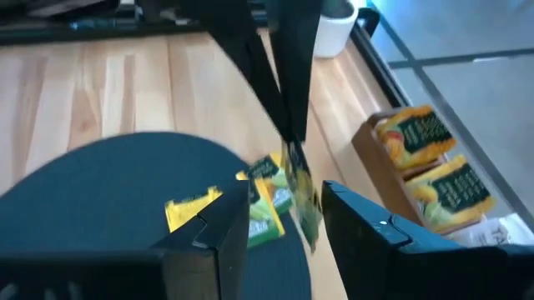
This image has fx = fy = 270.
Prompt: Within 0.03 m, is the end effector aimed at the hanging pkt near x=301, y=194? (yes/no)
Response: Yes.

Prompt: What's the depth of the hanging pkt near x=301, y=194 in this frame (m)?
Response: 0.127 m.

